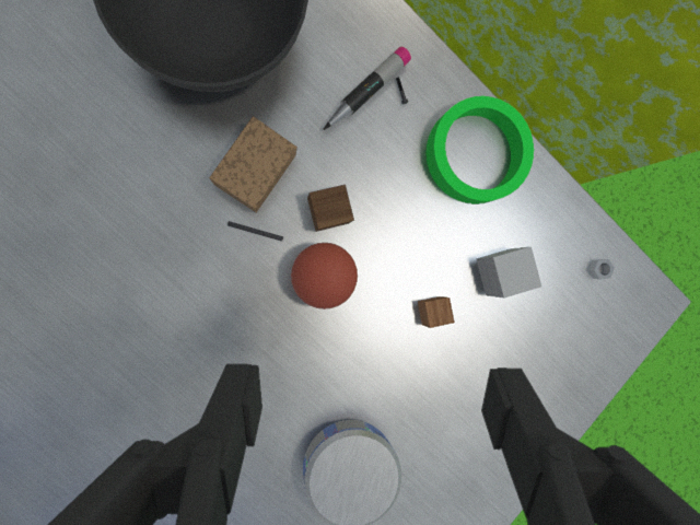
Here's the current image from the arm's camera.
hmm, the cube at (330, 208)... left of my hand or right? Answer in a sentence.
In the photo, the cube at (330, 208) is found to the left of the gripper.

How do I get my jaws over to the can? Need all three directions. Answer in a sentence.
To land the fingertips on the can, translate the gripper 0.6 cm to the left, 24.4 cm down and 15.5 cm forward.

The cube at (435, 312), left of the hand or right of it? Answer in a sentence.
To grasp the cube at (435, 312), the jaws have to slide right.

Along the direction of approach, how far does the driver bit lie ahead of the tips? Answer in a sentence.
Looking down the gripper's axis, the fingertips are behind the driver bit by 27.4 cm.

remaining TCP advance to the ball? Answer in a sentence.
The forward distance from the fingertips along the tool axis to the ball is 21.5 cm.

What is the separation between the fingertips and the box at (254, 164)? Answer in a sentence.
The box at (254, 164) is located 28.8 cm from the end effector's fingertips.

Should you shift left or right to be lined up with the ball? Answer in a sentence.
To center on the ball, the arm must translate left.

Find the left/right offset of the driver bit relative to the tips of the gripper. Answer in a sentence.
The left/right displacement of the driver bit relative to the tool tip is 9.2 cm to the left.

